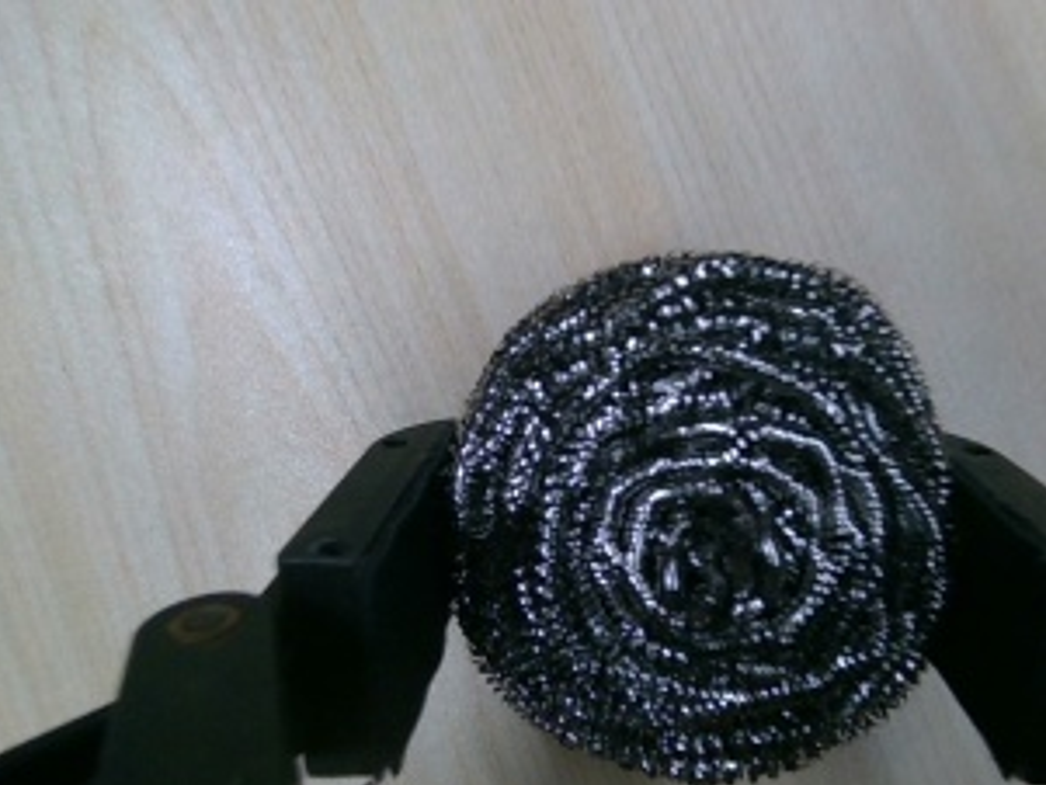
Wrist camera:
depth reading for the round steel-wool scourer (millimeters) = 69
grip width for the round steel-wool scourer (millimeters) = 47
